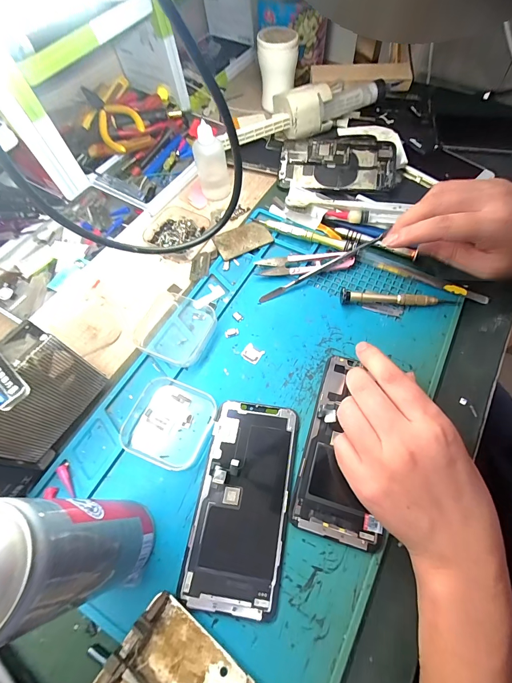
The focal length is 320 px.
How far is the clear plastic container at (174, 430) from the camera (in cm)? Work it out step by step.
Edge pixels: (187, 385), (150, 463)
Real span across the view ≈ 7.0 cm
Span in the image = sqrt((187 - 150)^2 + (463 - 385)^2) = 86 px
Depth = focal length * real span / span in the image = 320 * 7.0 / 86 = 26.0 cm
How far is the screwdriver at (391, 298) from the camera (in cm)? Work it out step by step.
Edge pixels: (339, 297), (457, 301)
Real span across the view ≈ 11.6 cm
Span in the image = sqrt((457 - 339)^2 + (301 - 297)^2) = 118 px
Depth = focal length * real span / span in the image = 320 * 11.6 / 118 = 31.5 cm
